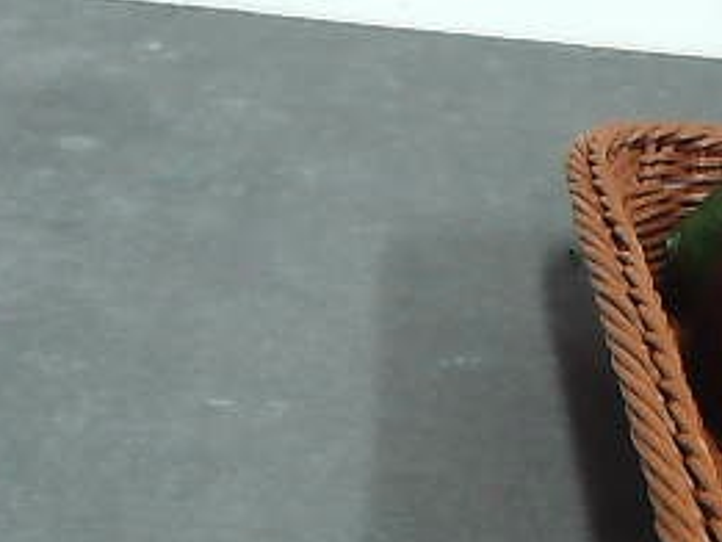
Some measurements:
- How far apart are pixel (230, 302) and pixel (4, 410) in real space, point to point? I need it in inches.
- 3.7in
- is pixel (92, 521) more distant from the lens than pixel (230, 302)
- no
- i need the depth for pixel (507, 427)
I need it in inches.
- 14.7in
